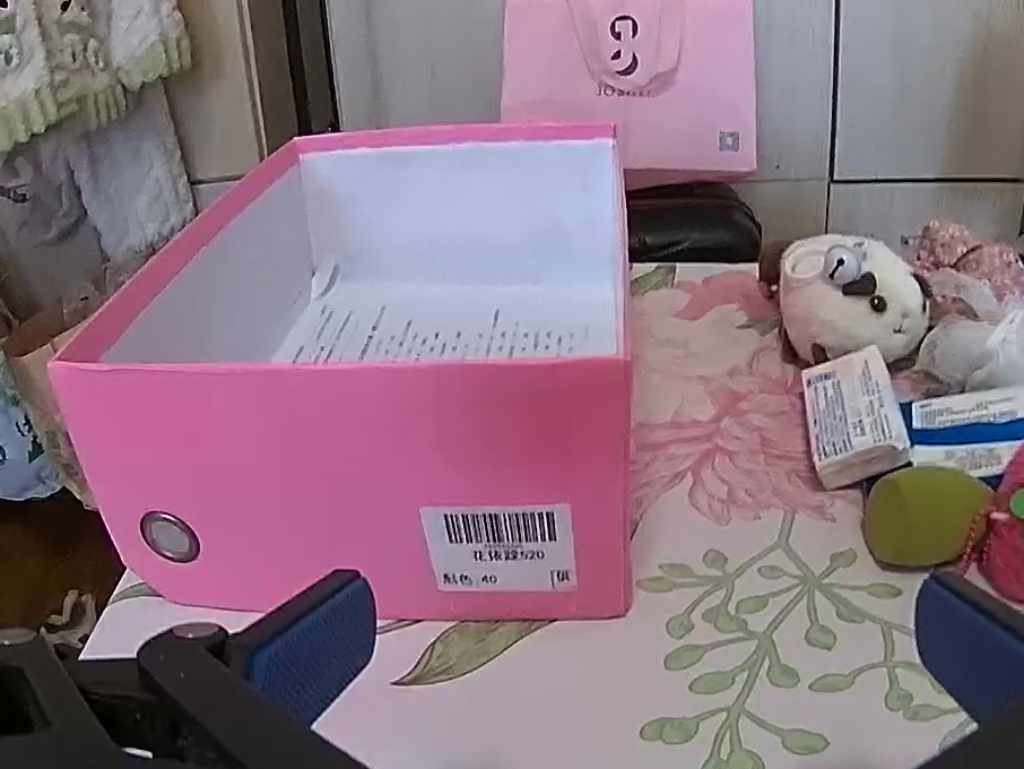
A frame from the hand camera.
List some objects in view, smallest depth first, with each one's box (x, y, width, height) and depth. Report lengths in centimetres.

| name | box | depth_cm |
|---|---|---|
| green plush toy | [864, 467, 132, 103] | 30.6 |
| small white box | [804, 346, 107, 144] | 35.7 |
| white plush toy | [776, 235, 153, 130] | 41.7 |
| pink cardboard box | [50, 126, 581, 495] | 46.0 |
| white paper sheet | [274, 280, 342, 84] | 49.9 |
| pair of shoes | [40, 590, 58, 72] | 103.6 |

